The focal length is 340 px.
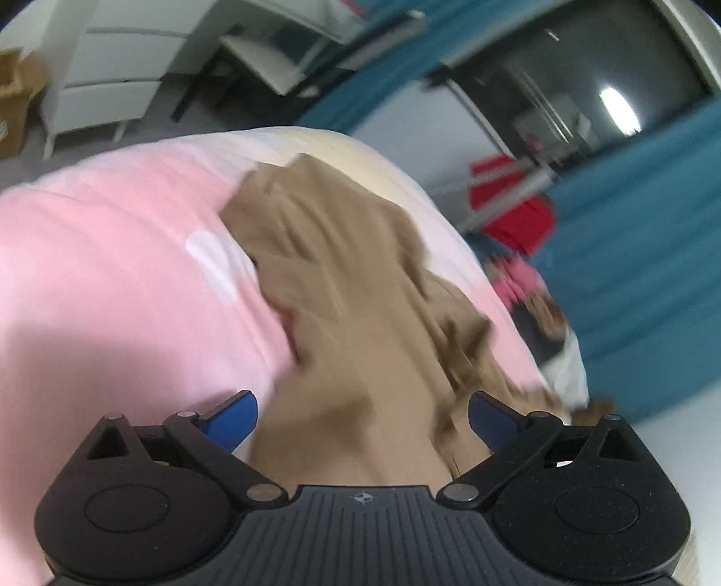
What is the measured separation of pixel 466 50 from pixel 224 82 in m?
1.272

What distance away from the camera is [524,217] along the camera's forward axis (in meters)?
1.164

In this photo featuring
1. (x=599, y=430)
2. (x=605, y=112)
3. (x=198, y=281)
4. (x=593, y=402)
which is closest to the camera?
(x=599, y=430)

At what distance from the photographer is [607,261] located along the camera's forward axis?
1.374 metres

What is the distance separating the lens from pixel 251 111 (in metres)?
1.480

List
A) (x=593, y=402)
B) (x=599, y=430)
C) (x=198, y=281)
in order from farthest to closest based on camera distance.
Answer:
(x=593, y=402), (x=198, y=281), (x=599, y=430)

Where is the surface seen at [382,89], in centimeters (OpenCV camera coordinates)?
(7.7, -105.7, 133.4)

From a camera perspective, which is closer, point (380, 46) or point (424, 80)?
point (380, 46)

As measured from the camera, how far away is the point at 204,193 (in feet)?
0.683

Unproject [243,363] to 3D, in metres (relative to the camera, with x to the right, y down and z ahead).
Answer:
(-0.068, 0.026, 0.176)

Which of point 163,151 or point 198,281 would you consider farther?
point 163,151

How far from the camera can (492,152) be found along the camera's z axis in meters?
1.404

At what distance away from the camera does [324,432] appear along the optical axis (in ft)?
0.625

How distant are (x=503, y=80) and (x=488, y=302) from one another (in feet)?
4.992

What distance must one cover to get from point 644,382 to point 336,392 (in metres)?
2.255

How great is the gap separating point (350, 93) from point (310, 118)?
9.51 inches

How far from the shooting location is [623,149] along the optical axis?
1093mm

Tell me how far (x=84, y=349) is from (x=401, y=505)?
0.475 ft

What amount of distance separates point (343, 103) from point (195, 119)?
0.697 m

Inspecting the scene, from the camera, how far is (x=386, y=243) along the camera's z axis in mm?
314

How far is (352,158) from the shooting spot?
41.7cm

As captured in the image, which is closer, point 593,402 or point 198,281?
point 198,281

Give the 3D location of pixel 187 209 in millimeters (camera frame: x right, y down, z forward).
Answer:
(-116, -68, 190)
